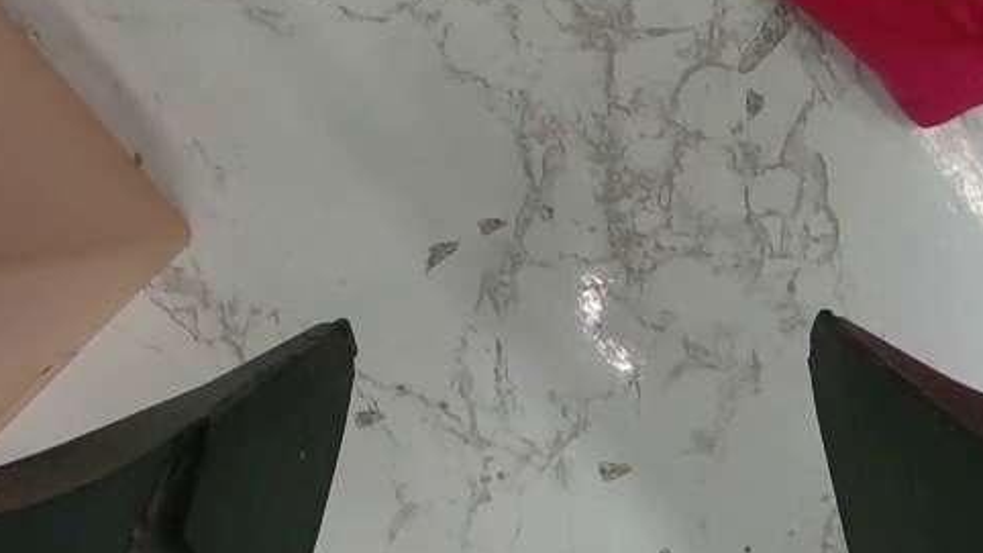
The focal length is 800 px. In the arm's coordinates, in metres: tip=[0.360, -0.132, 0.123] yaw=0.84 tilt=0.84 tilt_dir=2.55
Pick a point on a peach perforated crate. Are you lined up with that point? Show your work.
Peach perforated crate: pixel (47, 229)
Where the gripper would land, going straight down: (634, 278)
Error right in the image ≈ -0.153 m
Error up in the image ≈ 0.018 m
Image right, in the arm's axes = (cos(yaw), sin(yaw)) = (cos(0.84), sin(0.84)) = (0.667, 0.745)
Image up, in the arm's axes = (-sin(yaw), cos(yaw)) = (-0.745, 0.667)
Move = error right · image right + error up · image up = -0.153 · (0.667, 0.745) + 0.018 · (-0.745, 0.667) = (-0.115, -0.102) m
Target = tip + move = (0.360, -0.132) + (-0.115, -0.102) = (0.245, -0.234) m
Length of the move = √((-0.115)² + (-0.102)²) = 0.154 m
Lined up (within 0.02 m)? 0.154 ≥ 0.02, so no
